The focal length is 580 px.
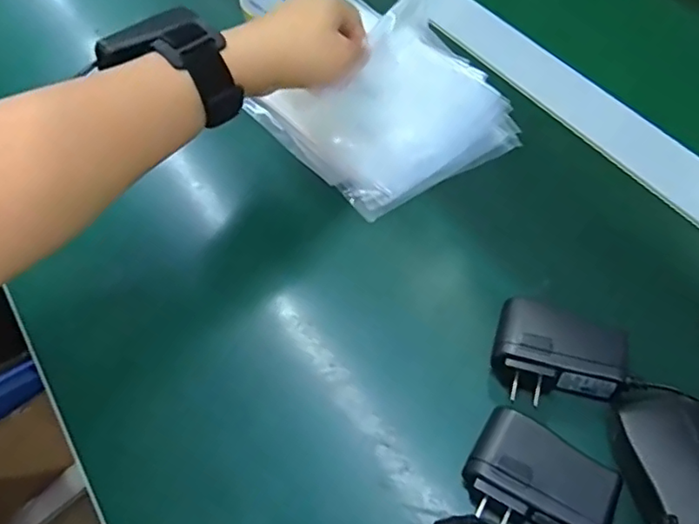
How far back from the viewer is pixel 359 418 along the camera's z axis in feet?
1.95

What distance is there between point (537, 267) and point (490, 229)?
0.06 m

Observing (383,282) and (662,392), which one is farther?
(383,282)

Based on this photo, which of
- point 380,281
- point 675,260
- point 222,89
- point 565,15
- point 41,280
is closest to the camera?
point 222,89

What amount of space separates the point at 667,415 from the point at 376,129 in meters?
0.29

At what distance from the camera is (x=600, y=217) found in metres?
0.56

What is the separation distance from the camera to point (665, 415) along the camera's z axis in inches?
11.66

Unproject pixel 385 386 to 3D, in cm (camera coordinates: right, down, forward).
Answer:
(3.9, 12.8, 60.8)

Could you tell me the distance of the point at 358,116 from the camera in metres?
0.47

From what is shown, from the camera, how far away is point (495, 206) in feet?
1.98

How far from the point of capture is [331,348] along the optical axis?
61.3 centimetres

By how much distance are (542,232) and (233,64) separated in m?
0.38

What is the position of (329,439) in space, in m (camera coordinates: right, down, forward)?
(-0.018, 0.171, 0.576)

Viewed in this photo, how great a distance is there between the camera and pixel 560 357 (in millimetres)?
317

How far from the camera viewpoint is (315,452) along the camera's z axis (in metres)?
0.56

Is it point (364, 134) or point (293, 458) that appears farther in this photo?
point (293, 458)

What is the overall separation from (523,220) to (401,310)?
161mm

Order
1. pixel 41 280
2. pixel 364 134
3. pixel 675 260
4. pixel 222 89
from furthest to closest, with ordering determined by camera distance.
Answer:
pixel 675 260, pixel 364 134, pixel 41 280, pixel 222 89

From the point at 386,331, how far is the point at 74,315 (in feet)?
1.00

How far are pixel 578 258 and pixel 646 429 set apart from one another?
304 millimetres

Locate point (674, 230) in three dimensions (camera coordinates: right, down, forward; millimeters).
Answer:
(305, -29, 521)

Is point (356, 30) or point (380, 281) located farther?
point (380, 281)

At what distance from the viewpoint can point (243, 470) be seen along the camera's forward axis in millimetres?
502
